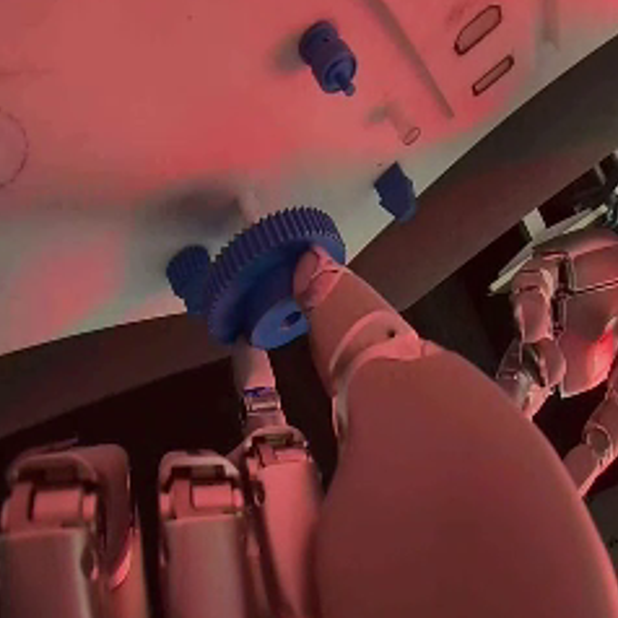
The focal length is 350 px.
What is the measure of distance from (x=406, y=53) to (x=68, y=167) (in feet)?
0.413

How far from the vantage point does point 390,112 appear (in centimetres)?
15.8

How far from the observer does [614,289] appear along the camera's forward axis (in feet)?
0.534

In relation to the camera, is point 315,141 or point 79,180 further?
point 315,141

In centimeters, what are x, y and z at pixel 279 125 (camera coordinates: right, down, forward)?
(-1.2, -5.8, 13.5)

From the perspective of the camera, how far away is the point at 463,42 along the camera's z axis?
12.6 centimetres

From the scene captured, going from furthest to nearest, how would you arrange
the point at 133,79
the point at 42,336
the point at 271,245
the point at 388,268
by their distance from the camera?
the point at 388,268, the point at 42,336, the point at 271,245, the point at 133,79

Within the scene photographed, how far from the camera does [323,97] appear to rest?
134mm

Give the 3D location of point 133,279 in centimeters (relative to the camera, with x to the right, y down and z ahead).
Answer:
(-8.1, -1.4, 15.4)

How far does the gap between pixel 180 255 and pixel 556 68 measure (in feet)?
0.784

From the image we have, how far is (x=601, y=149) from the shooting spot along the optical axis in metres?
0.384

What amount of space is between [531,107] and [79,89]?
0.870 ft

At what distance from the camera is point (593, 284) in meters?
0.168

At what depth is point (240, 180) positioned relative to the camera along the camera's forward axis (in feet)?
0.487

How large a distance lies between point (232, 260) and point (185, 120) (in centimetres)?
4.1

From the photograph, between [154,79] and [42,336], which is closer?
[154,79]

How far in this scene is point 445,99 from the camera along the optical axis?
156 mm
